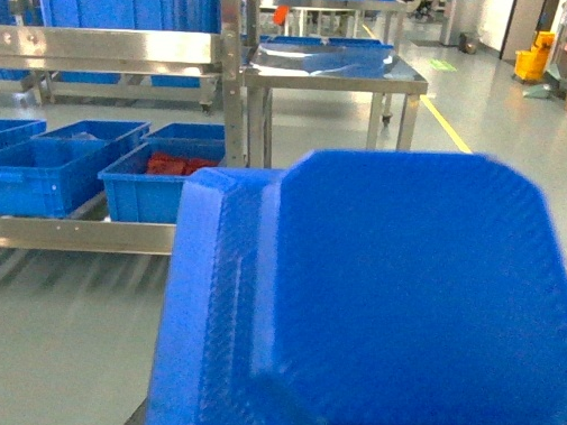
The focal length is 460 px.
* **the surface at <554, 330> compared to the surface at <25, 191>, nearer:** The surface at <554, 330>.
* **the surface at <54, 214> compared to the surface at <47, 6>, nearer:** The surface at <47, 6>.
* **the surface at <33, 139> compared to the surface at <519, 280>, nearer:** The surface at <519, 280>.
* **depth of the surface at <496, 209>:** 66 millimeters.
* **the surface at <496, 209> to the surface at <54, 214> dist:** 1585 millimeters.
